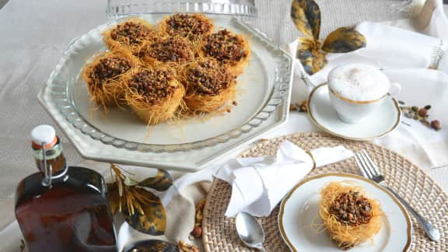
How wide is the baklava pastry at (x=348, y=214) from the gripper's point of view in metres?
I'd put it at 0.089m.

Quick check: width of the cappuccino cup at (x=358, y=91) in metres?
Something like 0.088m.

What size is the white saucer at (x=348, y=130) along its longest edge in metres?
It comes to about 0.144m.

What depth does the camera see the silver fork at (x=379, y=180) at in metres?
1.055m.

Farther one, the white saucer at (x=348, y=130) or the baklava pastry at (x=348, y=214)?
The more distant is the white saucer.

